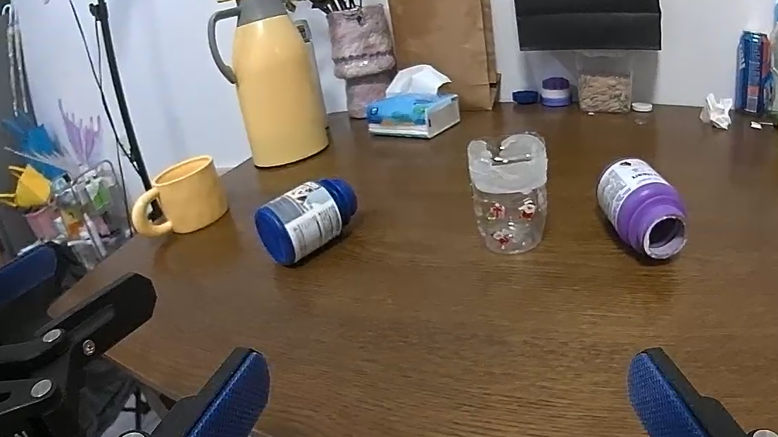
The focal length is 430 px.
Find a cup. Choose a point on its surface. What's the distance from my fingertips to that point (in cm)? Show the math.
Where the fingertips would meet: pixel (453, 342), depth ≈ 12.9 cm
Cup: pixel (507, 196), depth ≈ 34.9 cm
Forward = object depth - fingertip depth = 34.9 - 12.9 = 22.0 cm
Right of the fingertips ≈ 4.6 cm
Down from the fingertips ≈ -5.8 cm
Total distance = √(forward² + right² + down²) = √(22.0² + 4.6² + (-5.8)²) = 23.2 cm
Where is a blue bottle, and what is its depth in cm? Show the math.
Pixel: (305, 221)
Edges: (292, 188), (325, 248)
Size in the image = √((325 - 292)² + (248 - 188)²) = 68 px
Physical size ≈ 6.8 cm
Distance = focal length × physical size / size in the image = 430 × 6.8 / 68 = 43.0 cm
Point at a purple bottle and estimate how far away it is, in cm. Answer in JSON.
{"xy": [643, 212], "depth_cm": 32.2}
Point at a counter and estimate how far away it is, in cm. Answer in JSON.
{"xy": [526, 351], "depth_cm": 27.8}
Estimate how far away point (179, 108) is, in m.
1.218
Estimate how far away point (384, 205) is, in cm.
50.5
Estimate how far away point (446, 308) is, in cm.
32.9
